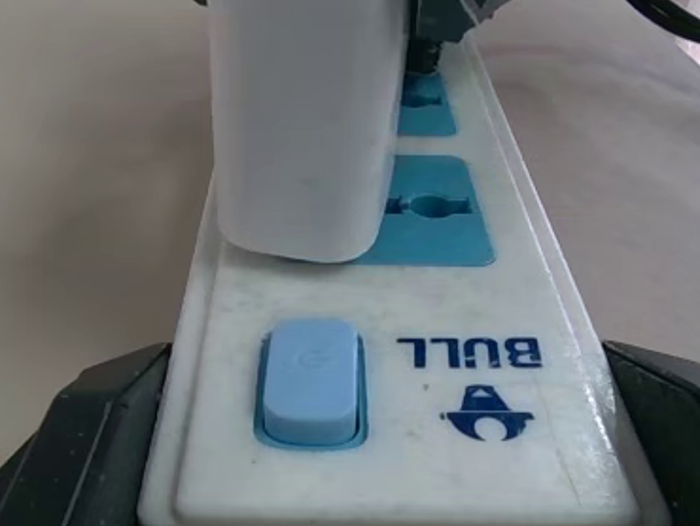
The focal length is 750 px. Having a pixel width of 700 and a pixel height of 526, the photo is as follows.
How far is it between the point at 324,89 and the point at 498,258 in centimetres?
4.0

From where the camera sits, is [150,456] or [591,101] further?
[591,101]

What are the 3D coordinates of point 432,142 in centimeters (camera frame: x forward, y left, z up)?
(14.6, -1.6, 2.3)

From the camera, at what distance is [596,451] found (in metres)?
0.084

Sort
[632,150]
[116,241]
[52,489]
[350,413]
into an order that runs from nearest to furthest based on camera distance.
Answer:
[52,489] → [350,413] → [116,241] → [632,150]

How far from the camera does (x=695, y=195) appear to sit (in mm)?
219

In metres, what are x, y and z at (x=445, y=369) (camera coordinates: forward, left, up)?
(0.095, -0.012, -0.014)

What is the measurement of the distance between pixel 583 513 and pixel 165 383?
5.1 centimetres

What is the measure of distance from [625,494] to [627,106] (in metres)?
0.210

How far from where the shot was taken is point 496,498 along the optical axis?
0.261ft

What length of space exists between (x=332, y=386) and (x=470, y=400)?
1.7 cm

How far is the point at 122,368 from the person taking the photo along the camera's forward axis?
90 millimetres

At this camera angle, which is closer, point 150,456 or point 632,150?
point 150,456

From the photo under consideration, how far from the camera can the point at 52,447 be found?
0.071 meters

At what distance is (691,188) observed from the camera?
223 millimetres

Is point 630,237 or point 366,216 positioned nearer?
point 366,216

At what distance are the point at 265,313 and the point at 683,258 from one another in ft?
0.432

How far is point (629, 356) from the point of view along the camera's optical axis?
3.77 inches

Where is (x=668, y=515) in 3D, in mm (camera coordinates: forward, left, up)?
(78, -33, -27)

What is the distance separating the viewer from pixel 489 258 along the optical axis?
0.114 m

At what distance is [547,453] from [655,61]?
0.254 metres

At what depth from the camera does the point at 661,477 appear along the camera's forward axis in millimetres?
82

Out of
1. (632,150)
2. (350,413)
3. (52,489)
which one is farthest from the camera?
(632,150)
